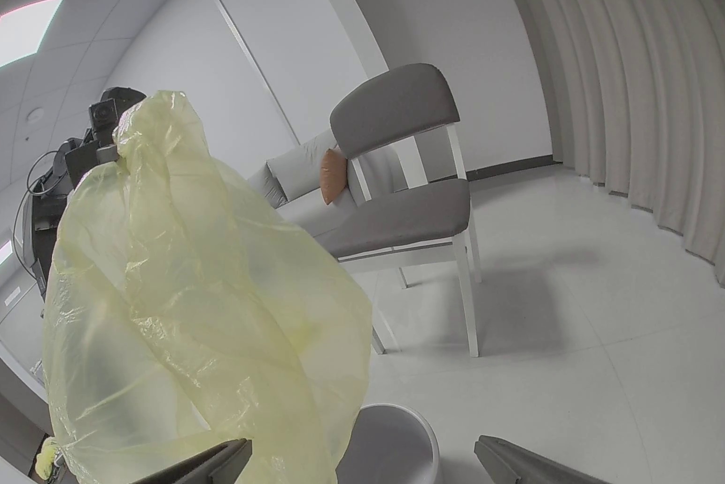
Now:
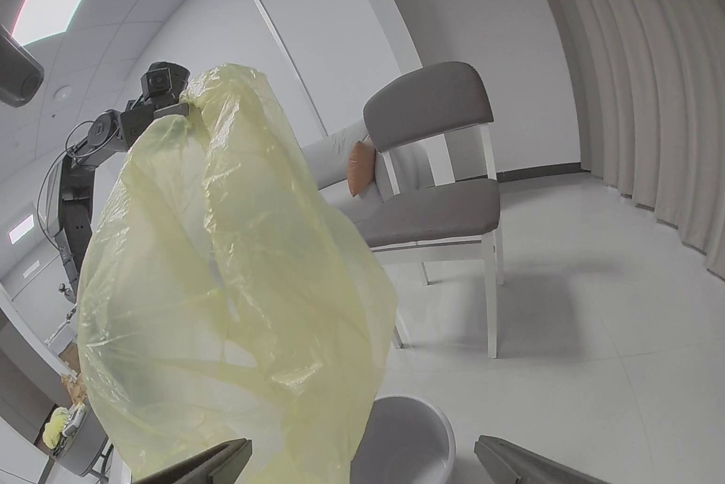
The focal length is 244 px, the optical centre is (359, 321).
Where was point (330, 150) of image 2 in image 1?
[302, 159]
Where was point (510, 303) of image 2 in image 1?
[489, 300]
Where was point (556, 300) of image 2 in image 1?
[535, 293]
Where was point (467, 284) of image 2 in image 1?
[446, 284]
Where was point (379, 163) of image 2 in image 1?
[350, 170]
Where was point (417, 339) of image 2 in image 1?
[402, 342]
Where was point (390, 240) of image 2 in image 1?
[361, 248]
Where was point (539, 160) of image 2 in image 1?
[510, 155]
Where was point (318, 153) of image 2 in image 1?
[291, 162]
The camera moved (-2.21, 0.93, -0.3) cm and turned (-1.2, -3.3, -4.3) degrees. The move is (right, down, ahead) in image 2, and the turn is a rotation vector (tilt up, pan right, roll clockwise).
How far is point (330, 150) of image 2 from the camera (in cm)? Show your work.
Same point in image 1: (302, 159)
Lens distortion: too large to triangulate
Estimated depth ≈ 165.5 cm
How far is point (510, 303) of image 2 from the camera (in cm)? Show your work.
Same point in image 1: (489, 300)
Lens distortion: too large to triangulate
Estimated depth ≈ 81.3 cm
